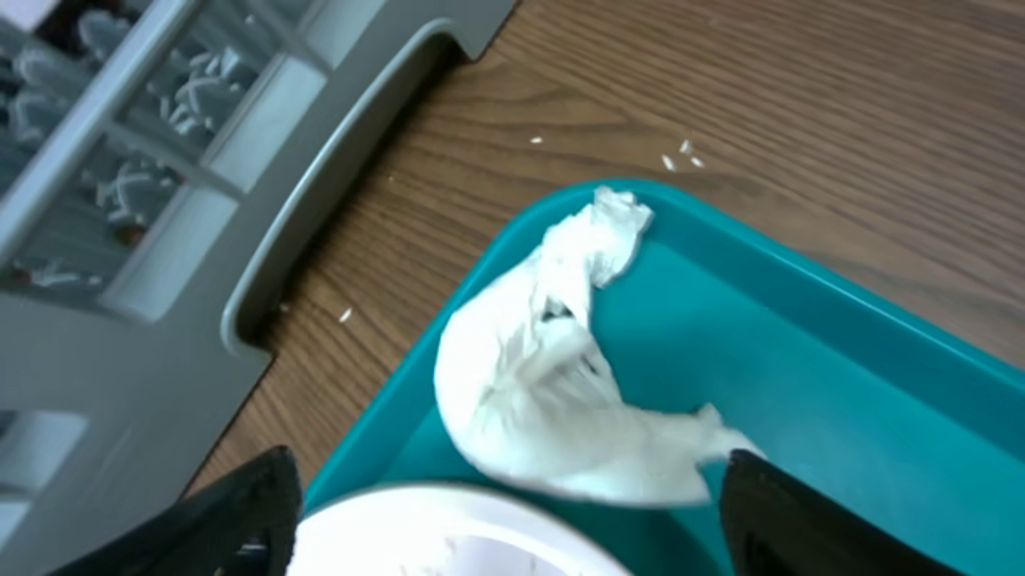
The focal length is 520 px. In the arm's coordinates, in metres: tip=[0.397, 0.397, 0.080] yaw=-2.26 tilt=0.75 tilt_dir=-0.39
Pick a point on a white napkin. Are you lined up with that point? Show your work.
White napkin: pixel (542, 426)
Going straight down, the gripper lands at: (563, 462)
Gap right in the image ≈ -0.006 m
Gap up in the image ≈ 0.011 m
Image right, in the arm's axes = (cos(yaw), sin(yaw)) = (cos(-2.26), sin(-2.26)) = (-0.636, -0.772)
Image up, in the arm's axes = (-sin(yaw), cos(yaw)) = (0.772, -0.636)
Move = gap right · image right + gap up · image up = -0.006 · (-0.636, -0.772) + 0.011 · (0.772, -0.636) = (0.012, -0.002) m
New position = tip + move = (0.397, 0.397) + (0.012, -0.002) = (0.409, 0.395) m
Length of the move = √(0.012² + (-0.002)²) = 0.012 m
Lined up (within 0.02 m)? 0.012 < 0.02, so yes
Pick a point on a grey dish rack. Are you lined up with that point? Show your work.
Grey dish rack: pixel (189, 138)
Going straight down, the gripper lands at: (563, 462)
Gap right in the image ≈ -0.102 m
Gap up in the image ≈ 0.092 m
Image right, in the arm's axes = (cos(yaw), sin(yaw)) = (cos(-2.26), sin(-2.26)) = (-0.636, -0.772)
Image up, in the arm's axes = (-sin(yaw), cos(yaw)) = (0.772, -0.636)
Move = gap right · image right + gap up · image up = -0.102 · (-0.636, -0.772) + 0.092 · (0.772, -0.636) = (0.136, 0.020) m
New position = tip + move = (0.397, 0.397) + (0.136, 0.020) = (0.533, 0.417) m
Length of the move = √(0.136² + 0.020²) = 0.137 m
Lined up (within 0.02 m)? 0.137 ≥ 0.02, so no
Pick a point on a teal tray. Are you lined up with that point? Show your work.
Teal tray: pixel (876, 407)
Going straight down, the gripper lands at: (563, 462)
Gap right in the image ≈ 0.090 m
Gap up in the image ≈ 0.016 m
Image right, in the arm's axes = (cos(yaw), sin(yaw)) = (cos(-2.26), sin(-2.26)) = (-0.636, -0.772)
Image up, in the arm's axes = (-sin(yaw), cos(yaw)) = (0.772, -0.636)
Move = gap right · image right + gap up · image up = 0.090 · (-0.636, -0.772) + 0.016 · (0.772, -0.636) = (-0.045, -0.080) m
New position = tip + move = (0.397, 0.397) + (-0.045, -0.080) = (0.352, 0.317) m
Length of the move = √((-0.045)² + (-0.080)²) = 0.092 m
Lined up (within 0.02 m)? 0.092 ≥ 0.02, so no
